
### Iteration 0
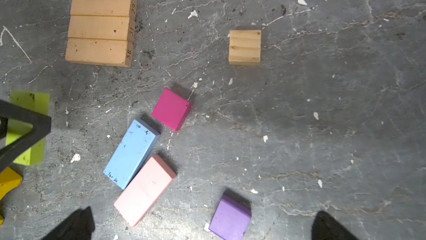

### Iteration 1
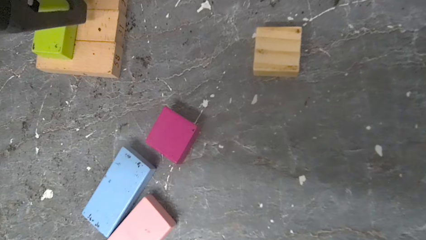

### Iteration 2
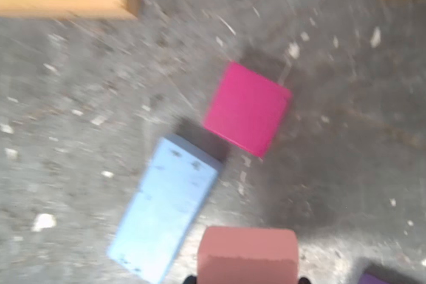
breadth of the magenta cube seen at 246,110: 3.0 centimeters
